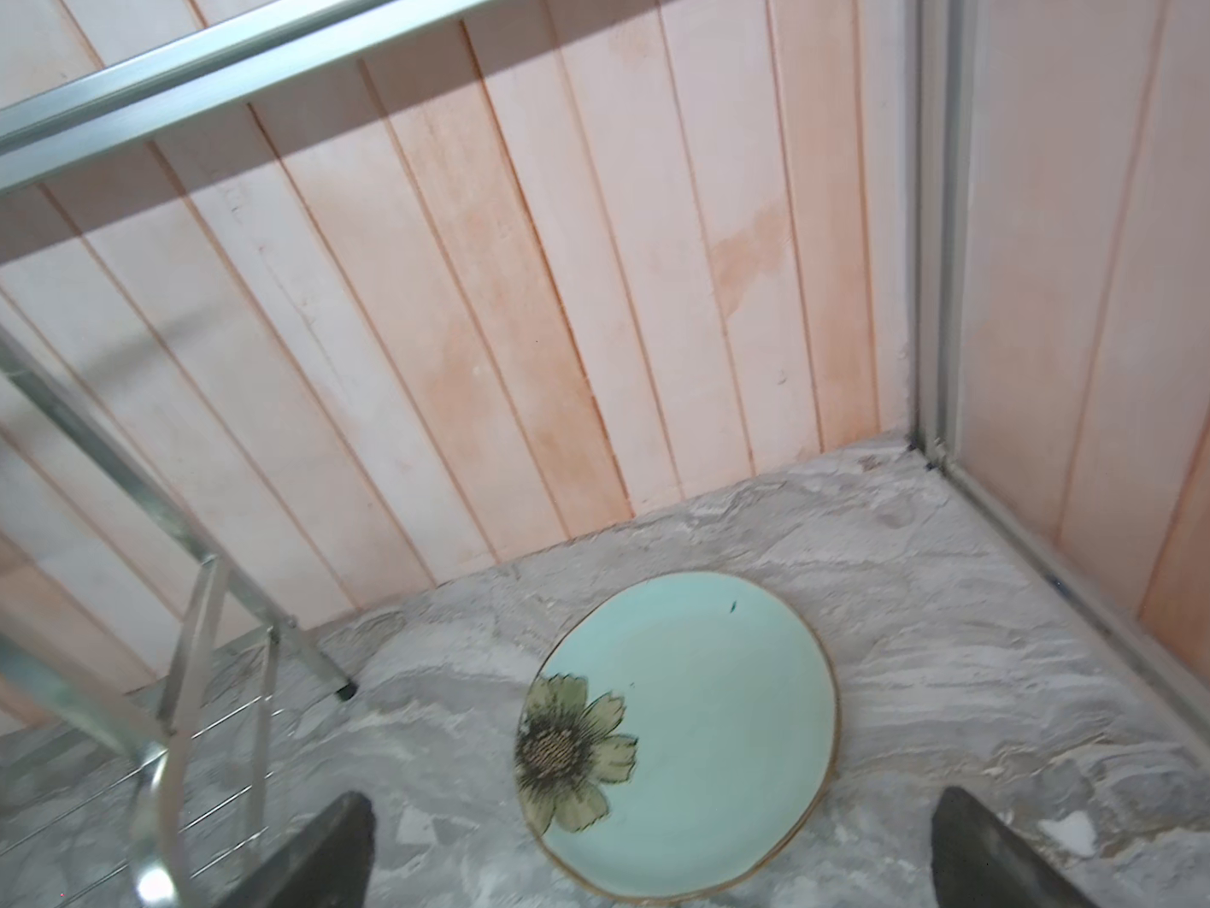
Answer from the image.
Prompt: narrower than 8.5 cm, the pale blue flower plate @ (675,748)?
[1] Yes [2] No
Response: [2] No

